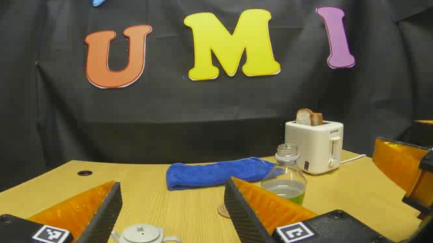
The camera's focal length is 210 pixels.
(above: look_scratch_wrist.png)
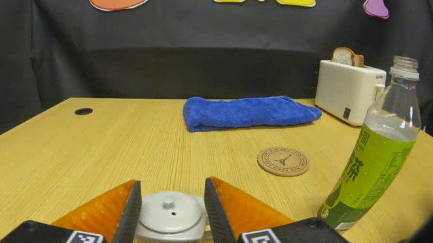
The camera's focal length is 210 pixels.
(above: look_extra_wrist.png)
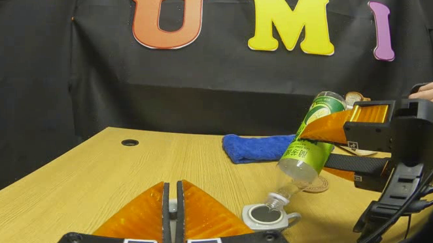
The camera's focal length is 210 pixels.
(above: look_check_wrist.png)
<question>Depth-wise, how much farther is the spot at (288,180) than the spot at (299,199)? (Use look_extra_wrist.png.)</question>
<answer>3.9 centimeters</answer>
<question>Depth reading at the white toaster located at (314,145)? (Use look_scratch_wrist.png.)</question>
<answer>51.2 centimeters</answer>
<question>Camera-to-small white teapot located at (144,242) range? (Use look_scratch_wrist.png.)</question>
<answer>21.5 centimeters</answer>
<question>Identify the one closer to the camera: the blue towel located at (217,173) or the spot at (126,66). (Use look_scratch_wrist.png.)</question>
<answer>the blue towel located at (217,173)</answer>
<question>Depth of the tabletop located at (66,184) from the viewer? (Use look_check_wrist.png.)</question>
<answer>30.3 centimeters</answer>
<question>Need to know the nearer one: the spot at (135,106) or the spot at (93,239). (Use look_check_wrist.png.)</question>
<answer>the spot at (93,239)</answer>
